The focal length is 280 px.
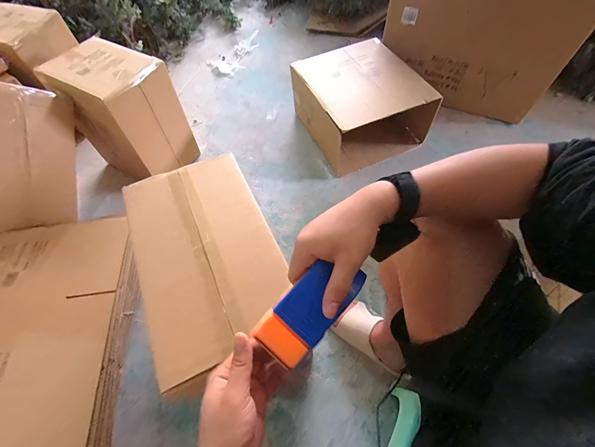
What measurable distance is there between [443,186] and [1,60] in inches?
53.83

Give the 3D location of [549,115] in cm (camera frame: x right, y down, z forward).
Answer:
(101.3, -43.3, 113.1)

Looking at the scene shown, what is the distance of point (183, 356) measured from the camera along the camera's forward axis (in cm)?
38.8

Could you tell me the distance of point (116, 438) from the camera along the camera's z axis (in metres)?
0.625

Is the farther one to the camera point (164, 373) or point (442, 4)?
point (442, 4)

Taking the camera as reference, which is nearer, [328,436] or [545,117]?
[328,436]

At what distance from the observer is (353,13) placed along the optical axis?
143.3 centimetres

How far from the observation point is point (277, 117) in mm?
1249

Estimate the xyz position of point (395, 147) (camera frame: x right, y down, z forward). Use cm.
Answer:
(40.9, -31.4, 117.1)

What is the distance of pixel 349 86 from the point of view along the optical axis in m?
1.012

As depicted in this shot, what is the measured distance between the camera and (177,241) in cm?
47.4

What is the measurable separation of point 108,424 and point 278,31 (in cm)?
188.0

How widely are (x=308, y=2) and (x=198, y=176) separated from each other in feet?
5.164

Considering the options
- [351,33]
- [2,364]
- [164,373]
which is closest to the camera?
[164,373]

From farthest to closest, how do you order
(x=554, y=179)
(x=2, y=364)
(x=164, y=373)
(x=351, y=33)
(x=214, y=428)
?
(x=351, y=33)
(x=2, y=364)
(x=164, y=373)
(x=554, y=179)
(x=214, y=428)

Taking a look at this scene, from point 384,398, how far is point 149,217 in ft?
2.226

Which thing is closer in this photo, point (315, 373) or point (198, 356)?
point (198, 356)

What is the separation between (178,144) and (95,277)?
543mm

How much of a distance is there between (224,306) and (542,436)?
36.8 cm

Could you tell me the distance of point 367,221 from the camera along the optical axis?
302mm

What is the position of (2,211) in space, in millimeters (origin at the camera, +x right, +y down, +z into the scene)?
(-713, -29, 679)

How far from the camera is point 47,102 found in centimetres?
75.8

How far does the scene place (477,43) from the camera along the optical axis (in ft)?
4.079
